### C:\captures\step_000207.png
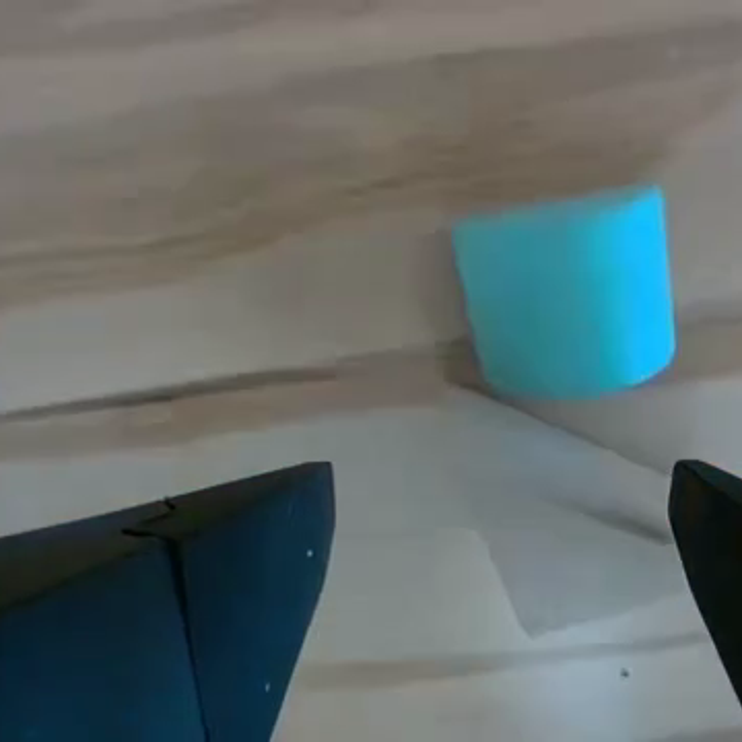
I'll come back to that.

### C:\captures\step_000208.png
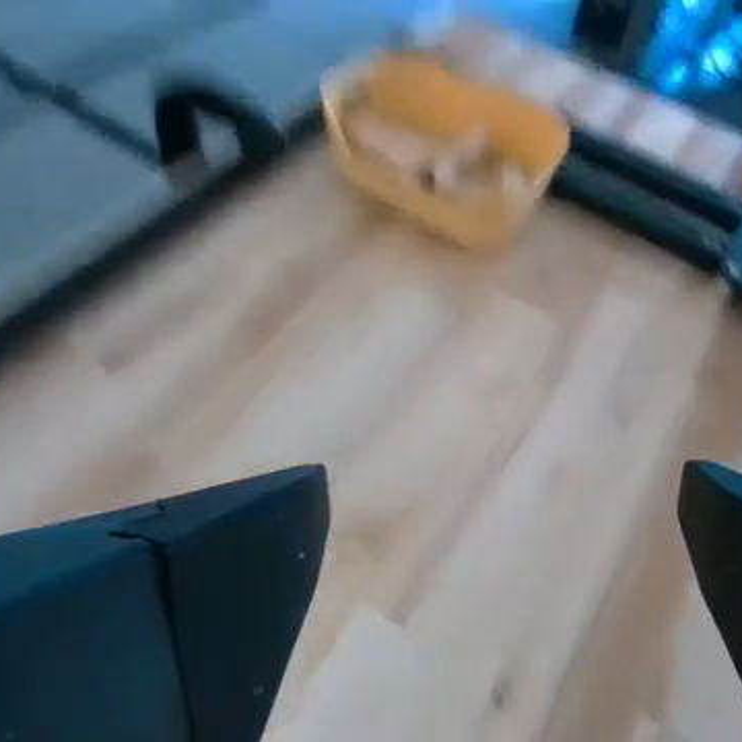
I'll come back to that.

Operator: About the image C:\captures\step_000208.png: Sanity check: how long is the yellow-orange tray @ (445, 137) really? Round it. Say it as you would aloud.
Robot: six inches
